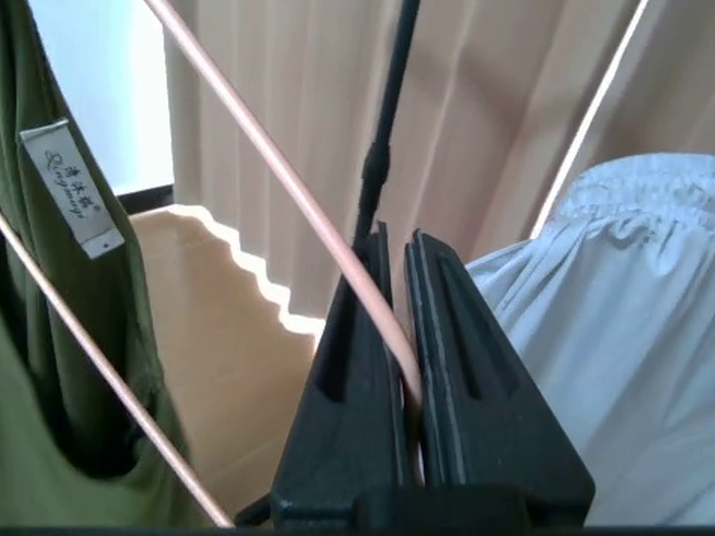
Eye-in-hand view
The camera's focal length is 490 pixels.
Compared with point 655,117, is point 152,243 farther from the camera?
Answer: yes
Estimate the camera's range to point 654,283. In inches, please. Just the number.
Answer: 11.5
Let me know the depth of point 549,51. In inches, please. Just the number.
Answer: 24.2
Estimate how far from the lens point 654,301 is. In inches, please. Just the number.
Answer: 11.7
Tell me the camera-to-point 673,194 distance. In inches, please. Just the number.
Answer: 11.0
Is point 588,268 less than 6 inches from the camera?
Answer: no
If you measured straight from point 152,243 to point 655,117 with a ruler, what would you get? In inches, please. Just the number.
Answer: 57.7
